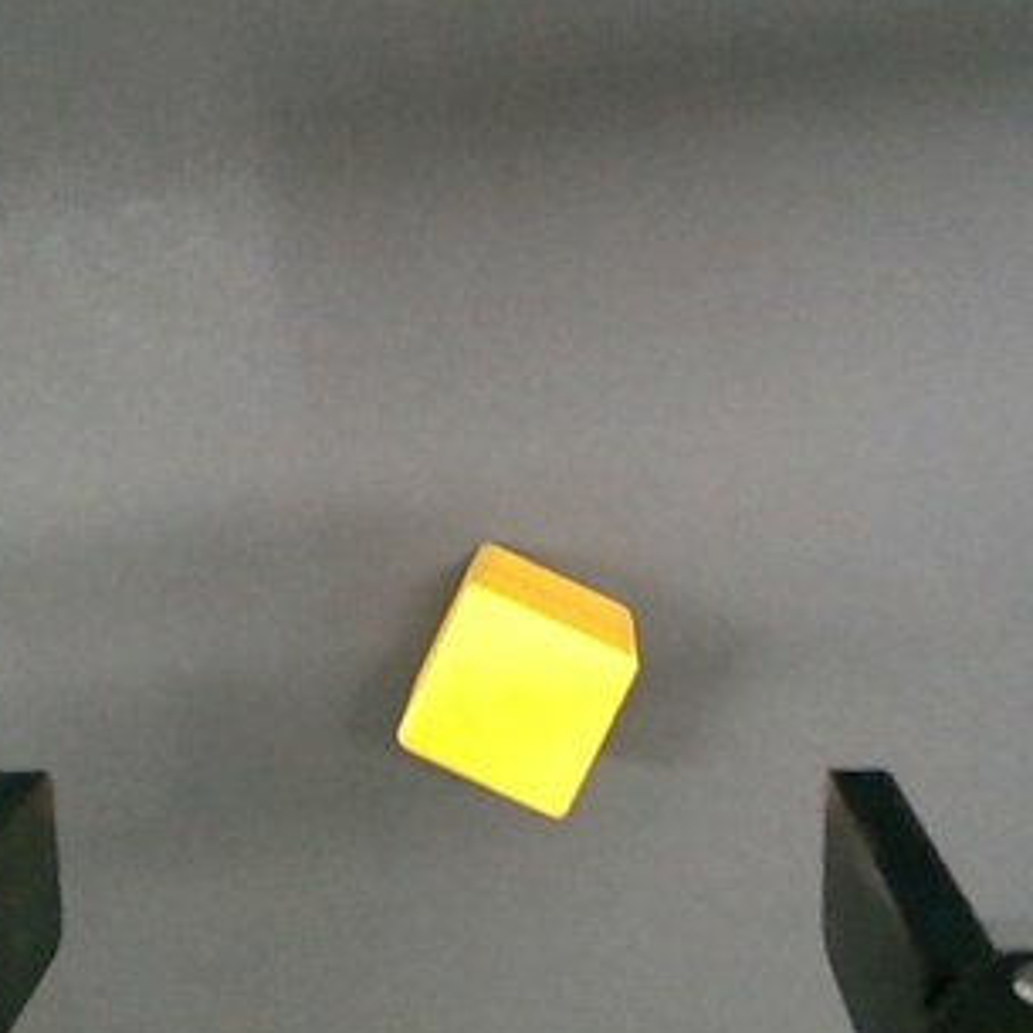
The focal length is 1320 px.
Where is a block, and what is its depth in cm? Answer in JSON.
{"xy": [523, 682], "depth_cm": 34.5}
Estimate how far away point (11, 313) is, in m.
0.399
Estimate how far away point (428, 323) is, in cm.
39.2
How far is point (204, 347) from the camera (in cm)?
39.6
